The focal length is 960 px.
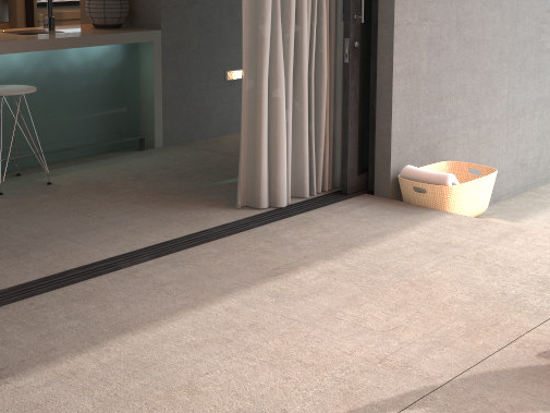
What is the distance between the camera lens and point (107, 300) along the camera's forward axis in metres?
4.40

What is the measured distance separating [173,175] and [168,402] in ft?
10.6

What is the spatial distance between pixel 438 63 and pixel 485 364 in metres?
2.91

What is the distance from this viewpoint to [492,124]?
684cm

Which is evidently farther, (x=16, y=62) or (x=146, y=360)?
(x=16, y=62)

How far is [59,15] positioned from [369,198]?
13.9ft

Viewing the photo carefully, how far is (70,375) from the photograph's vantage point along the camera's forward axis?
3.67 metres

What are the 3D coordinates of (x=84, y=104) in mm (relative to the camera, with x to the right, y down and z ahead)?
(-1381, -749, 7046)

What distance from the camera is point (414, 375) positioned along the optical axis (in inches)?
143

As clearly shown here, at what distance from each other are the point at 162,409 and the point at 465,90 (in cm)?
381

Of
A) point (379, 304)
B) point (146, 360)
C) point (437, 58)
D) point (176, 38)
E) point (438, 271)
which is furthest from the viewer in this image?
point (176, 38)

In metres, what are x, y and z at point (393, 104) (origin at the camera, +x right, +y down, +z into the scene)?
(0.73, -0.63, 5.90)

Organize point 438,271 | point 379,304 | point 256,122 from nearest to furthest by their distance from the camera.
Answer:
1. point 379,304
2. point 438,271
3. point 256,122

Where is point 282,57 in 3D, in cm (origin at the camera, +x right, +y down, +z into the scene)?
(4, -87, 558)

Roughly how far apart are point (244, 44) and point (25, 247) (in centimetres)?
165

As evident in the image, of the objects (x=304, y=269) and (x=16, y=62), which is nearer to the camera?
(x=304, y=269)

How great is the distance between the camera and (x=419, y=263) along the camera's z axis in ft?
16.0

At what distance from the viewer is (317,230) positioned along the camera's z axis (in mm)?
5407

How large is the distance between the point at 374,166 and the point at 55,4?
4.95 metres

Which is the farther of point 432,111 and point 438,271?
point 432,111

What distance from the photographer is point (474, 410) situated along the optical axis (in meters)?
3.37

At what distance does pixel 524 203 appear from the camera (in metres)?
7.08

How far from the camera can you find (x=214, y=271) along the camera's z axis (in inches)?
187
